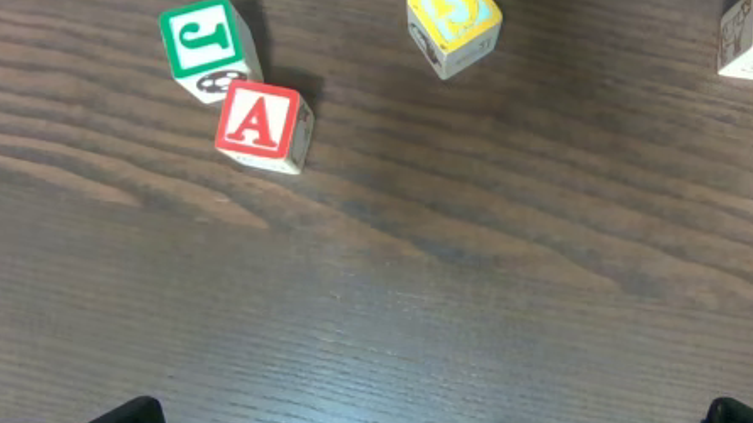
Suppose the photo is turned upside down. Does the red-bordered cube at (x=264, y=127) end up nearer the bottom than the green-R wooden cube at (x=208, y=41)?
no
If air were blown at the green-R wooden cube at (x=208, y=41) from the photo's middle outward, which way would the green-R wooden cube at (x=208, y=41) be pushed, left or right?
left
